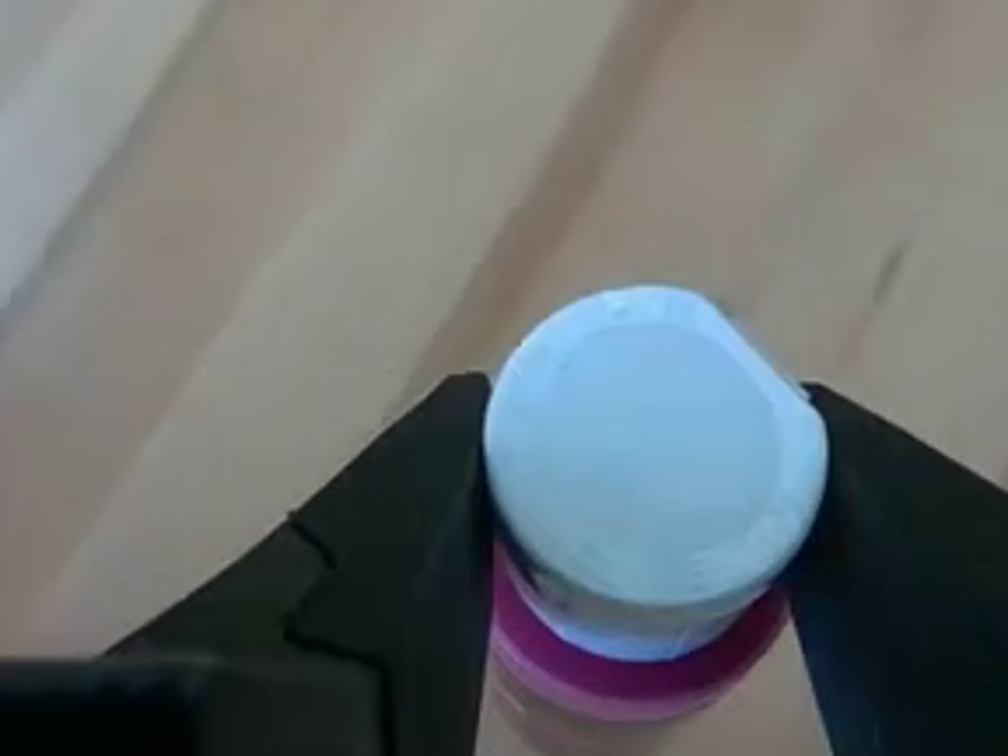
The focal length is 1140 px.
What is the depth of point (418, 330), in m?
0.234
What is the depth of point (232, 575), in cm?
6.9
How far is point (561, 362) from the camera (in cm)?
9.0
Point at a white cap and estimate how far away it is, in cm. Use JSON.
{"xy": [649, 428], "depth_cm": 8.7}
